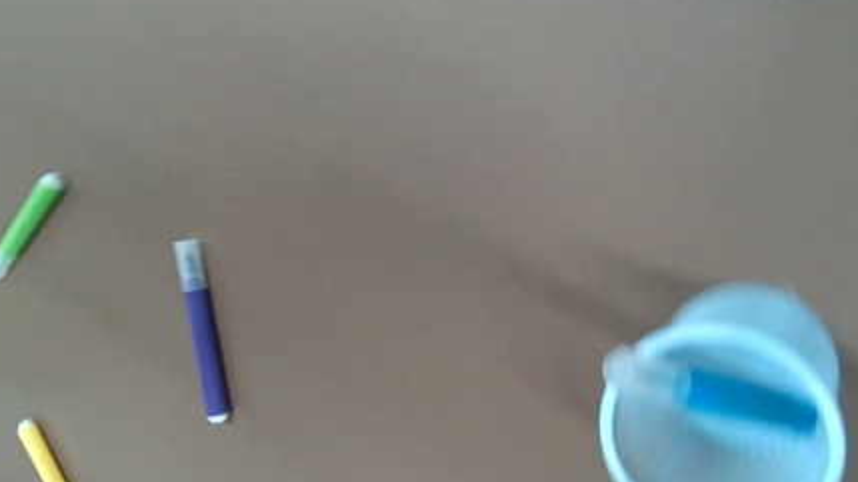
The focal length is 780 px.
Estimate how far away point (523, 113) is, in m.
0.404
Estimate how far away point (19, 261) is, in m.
0.648
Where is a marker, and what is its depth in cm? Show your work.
Position in the image: (191, 269)
Opposite edges: (186, 241), (221, 421)
Span in pixels = √((221 - 186)² + (421 - 241)²) = 183 px
Real span ≈ 13.0 cm
Depth = focal length × real span / span in pixels = 780 × 13.0 / 183 = 55.4 cm
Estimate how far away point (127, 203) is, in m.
0.568
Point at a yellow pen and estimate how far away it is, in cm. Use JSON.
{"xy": [31, 437], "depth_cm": 68.0}
